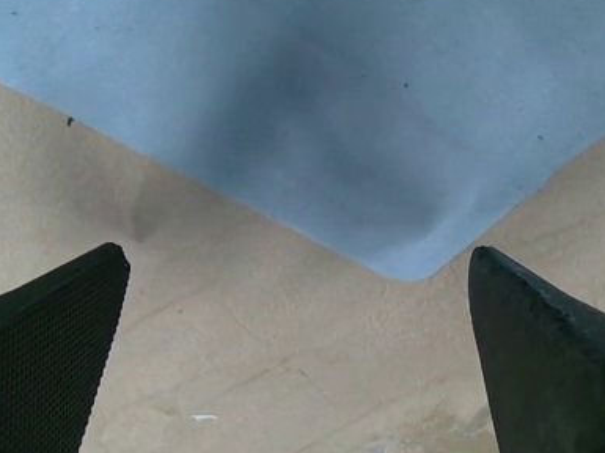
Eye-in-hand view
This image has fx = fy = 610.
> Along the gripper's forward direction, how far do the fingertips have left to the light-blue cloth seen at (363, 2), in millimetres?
26
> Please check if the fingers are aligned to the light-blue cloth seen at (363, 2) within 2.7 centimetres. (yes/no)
No.
